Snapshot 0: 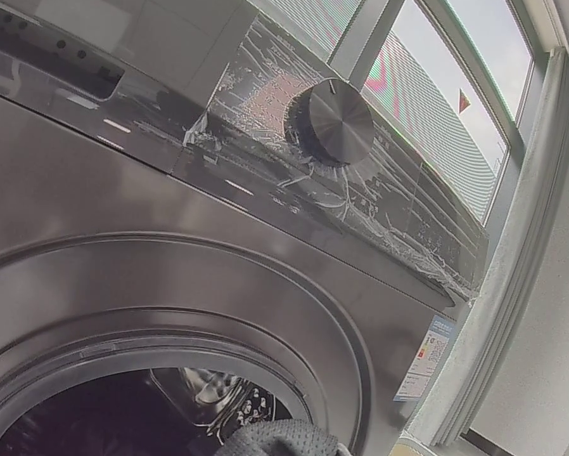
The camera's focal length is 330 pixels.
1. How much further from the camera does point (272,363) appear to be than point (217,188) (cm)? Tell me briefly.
That's about 5.0 centimetres.
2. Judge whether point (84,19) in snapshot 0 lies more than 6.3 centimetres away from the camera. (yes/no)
Yes
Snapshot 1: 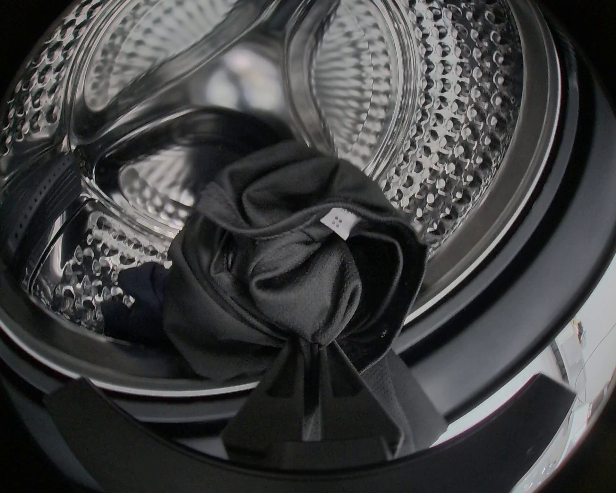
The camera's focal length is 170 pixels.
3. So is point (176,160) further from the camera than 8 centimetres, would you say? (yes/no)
Yes
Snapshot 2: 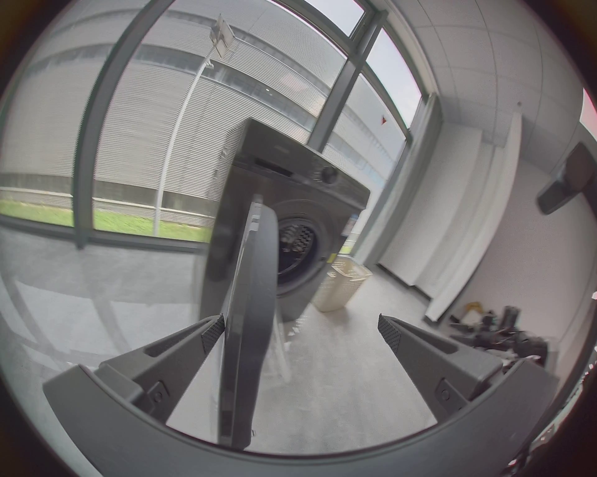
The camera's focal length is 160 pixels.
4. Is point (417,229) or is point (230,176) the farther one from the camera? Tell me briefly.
Point (417,229) is further away.
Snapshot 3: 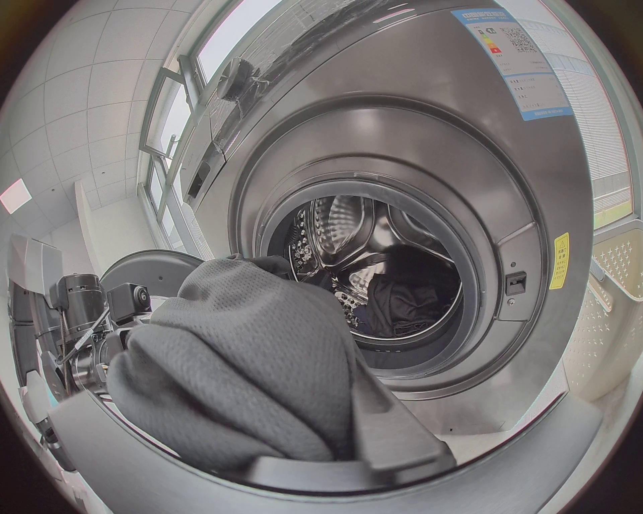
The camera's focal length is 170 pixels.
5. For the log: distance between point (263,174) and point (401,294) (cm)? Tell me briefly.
The distance is about 31.1 centimetres.
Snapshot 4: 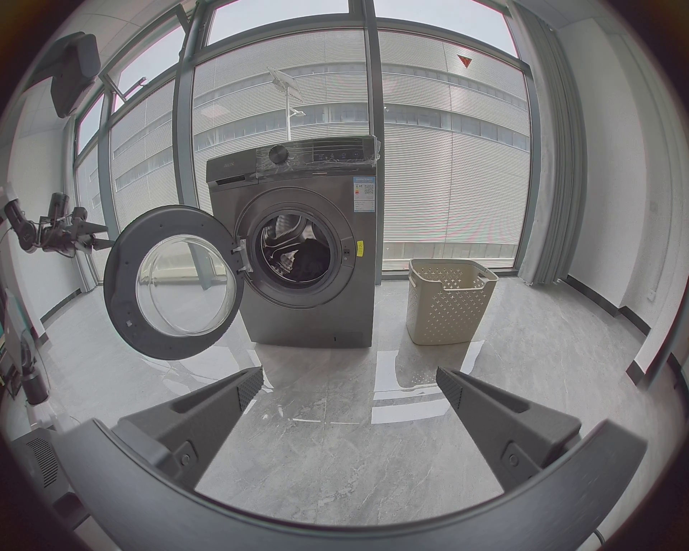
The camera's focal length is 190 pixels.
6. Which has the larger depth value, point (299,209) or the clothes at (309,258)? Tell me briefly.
The clothes at (309,258) is the farther one.
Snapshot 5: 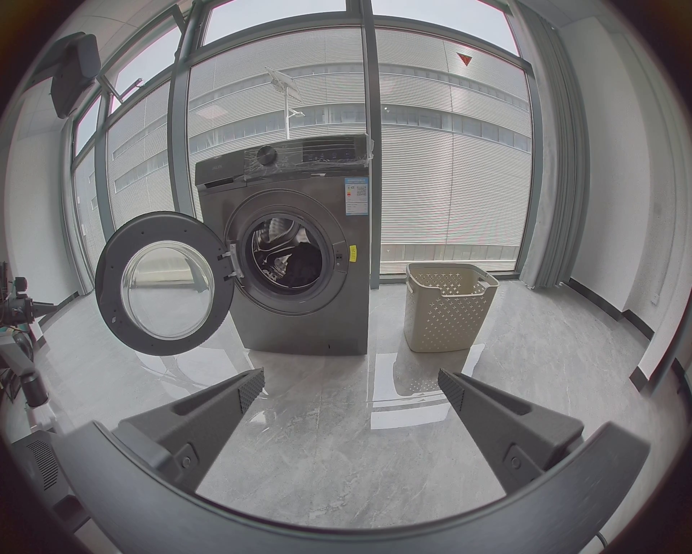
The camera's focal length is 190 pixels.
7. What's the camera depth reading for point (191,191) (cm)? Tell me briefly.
The depth is 117.4 centimetres.
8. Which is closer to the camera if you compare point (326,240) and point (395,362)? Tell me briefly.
It's point (326,240).
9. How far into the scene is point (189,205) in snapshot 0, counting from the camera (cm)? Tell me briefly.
18.7 centimetres or so.
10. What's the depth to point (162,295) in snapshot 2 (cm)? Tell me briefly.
Maybe 65.6 centimetres.
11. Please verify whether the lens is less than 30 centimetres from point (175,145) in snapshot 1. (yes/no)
Yes
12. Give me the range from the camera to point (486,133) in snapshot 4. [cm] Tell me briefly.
About 98.0 centimetres.
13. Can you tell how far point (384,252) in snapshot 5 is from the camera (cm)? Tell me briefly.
Roughly 140.1 centimetres from the viewpoint.
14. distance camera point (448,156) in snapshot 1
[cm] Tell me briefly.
It's about 17.9 centimetres away.
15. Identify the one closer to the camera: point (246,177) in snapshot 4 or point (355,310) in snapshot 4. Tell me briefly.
Pretty sure it's point (246,177) in snapshot 4.
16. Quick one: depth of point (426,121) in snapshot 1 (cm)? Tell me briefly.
Roughly 18.4 centimetres.
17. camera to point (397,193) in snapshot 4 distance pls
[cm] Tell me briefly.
Approximately 122.4 centimetres.
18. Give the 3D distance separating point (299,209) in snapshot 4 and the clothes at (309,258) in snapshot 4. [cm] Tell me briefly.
approx 20.8 centimetres
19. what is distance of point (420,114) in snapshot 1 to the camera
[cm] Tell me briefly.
18.6 centimetres from the camera.
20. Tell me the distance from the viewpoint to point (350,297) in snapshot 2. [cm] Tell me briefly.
Around 119.3 centimetres.
